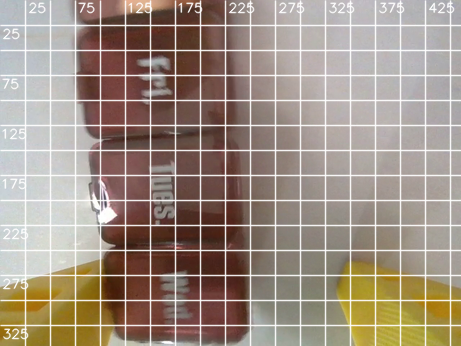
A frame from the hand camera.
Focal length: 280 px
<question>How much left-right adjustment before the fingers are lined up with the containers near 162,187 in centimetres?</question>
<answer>Close to 1.8 centimeters left.</answer>
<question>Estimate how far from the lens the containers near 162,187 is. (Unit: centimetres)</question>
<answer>I'd estimate 7.2 centimeters.</answer>
